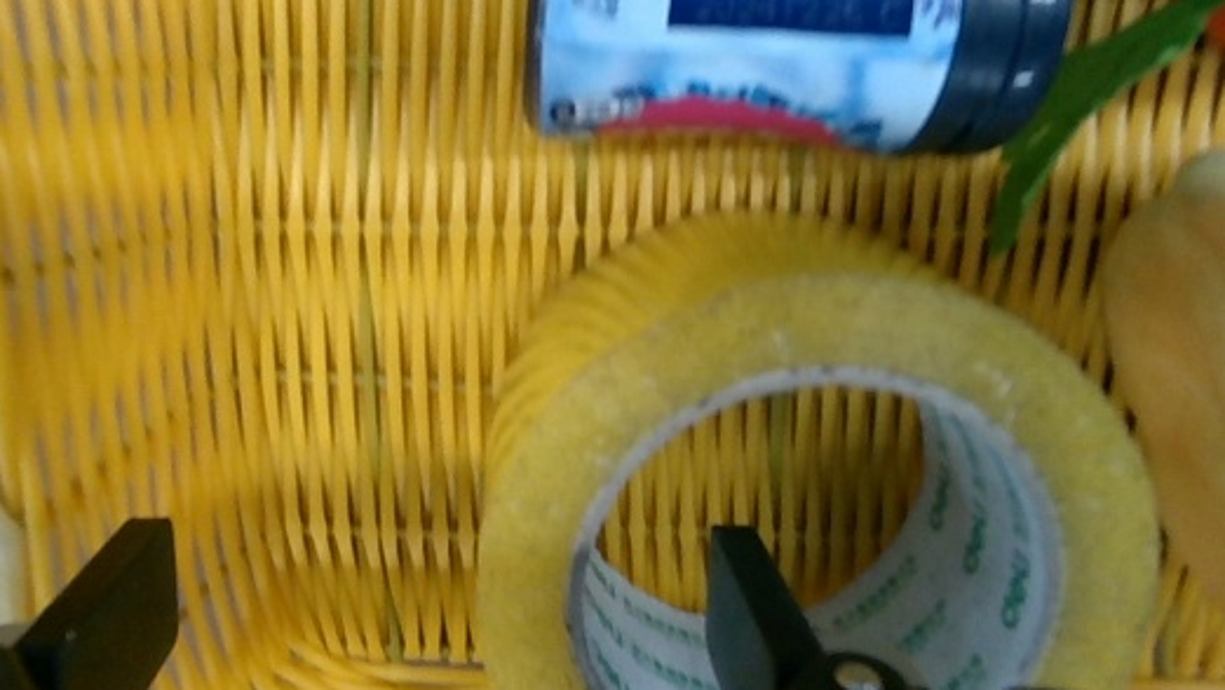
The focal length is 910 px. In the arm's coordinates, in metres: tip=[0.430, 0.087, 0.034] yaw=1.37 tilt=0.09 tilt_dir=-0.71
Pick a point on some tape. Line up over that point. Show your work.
Tape: at (822, 517)
Going straight down, the gripper lands at: (464, 467)
Offset right in the picture ≈ 0.077 m
Offset up in the picture ≈ -0.013 m
Picture right, in the arm's axes = (cos(yaw), sin(yaw)) = (cos(1.37), sin(1.37)) = (0.199, 0.980)
Picture up, in the arm's axes = (-sin(yaw), cos(yaw)) = (-0.980, 0.199)
Move = offset right × picture right + offset up × picture up = 0.077 × (0.199, 0.980) + (-0.013) × (-0.980, 0.199) = (0.028, 0.073) m
New position = tip + move = (0.430, 0.087) + (0.028, 0.073) = (0.458, 0.160) m
Distance to move = √(0.028² + 0.073²) = 0.078 m
Lined up already (within 0.02 m)? 0.078 ≥ 0.02, so no
